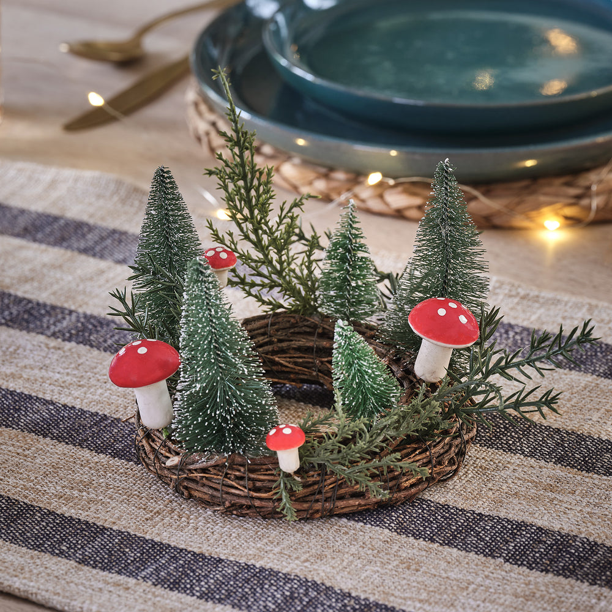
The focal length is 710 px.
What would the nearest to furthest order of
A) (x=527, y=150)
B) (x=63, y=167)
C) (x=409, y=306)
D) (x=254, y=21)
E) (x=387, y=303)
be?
(x=409, y=306), (x=387, y=303), (x=527, y=150), (x=63, y=167), (x=254, y=21)

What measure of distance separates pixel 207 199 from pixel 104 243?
19 centimetres

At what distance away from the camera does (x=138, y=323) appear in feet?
2.05

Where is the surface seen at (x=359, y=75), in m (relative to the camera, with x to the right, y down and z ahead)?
(0.08, -0.36, 1.12)

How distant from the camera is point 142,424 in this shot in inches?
23.8

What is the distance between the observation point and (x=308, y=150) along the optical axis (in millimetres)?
998

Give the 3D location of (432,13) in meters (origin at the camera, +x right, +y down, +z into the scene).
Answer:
(0.23, -0.54, 1.31)

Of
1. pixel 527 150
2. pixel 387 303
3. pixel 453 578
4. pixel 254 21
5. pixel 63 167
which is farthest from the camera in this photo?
pixel 254 21

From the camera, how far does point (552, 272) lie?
3.09ft

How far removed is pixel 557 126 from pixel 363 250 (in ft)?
1.73

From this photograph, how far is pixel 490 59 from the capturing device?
114cm

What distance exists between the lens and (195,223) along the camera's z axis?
102 centimetres

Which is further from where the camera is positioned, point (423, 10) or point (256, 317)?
point (423, 10)

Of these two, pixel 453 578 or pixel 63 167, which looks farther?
pixel 63 167

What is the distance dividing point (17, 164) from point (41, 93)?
1.24 ft

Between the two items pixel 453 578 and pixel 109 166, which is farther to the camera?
pixel 109 166

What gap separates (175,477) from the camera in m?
0.57

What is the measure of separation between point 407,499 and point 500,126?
1.93 ft

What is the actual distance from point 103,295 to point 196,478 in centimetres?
39

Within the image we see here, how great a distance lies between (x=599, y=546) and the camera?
556mm

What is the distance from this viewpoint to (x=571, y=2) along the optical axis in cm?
128

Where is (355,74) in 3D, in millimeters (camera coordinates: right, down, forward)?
(78, -363, 1123)

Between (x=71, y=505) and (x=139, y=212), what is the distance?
0.55m
